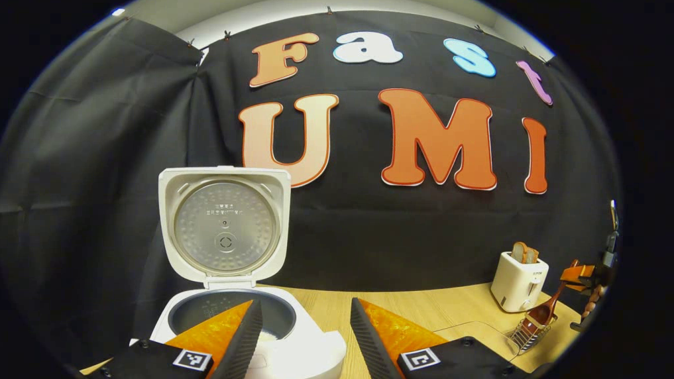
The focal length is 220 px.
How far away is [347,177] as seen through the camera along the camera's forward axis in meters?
0.575

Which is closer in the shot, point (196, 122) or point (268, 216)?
point (268, 216)

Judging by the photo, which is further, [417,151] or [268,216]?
[417,151]

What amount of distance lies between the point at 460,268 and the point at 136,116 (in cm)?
126.3

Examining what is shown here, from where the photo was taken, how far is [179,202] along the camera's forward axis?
0.952ft

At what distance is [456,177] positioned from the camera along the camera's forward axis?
52.4 cm

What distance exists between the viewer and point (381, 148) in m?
0.558

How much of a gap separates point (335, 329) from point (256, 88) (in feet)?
2.988

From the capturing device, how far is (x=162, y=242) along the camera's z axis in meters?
0.520

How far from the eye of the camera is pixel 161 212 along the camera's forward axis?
26.8cm

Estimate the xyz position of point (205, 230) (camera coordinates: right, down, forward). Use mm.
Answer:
(-237, 81, 322)

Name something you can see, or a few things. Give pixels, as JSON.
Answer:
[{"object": "wooden spoon", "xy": [543, 313]}, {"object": "white toaster", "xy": [518, 281]}, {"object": "wire chopstick holder", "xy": [525, 336]}, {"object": "white rice cooker", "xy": [285, 368]}]

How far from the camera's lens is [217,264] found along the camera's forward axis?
0.338m

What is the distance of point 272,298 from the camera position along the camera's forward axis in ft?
1.082

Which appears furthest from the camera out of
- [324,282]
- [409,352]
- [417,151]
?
[324,282]

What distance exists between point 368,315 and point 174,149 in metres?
0.868

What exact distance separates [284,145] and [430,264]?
2.004 ft

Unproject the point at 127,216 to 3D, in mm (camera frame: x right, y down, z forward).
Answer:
(-654, 74, 419)
